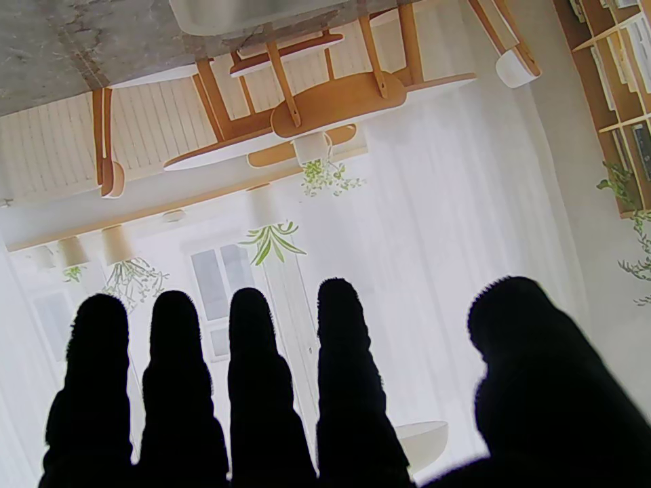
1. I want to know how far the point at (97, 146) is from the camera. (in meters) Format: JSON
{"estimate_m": 0.446}
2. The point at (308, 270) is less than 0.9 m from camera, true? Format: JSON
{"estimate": true}
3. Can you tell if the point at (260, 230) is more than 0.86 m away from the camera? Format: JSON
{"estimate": false}
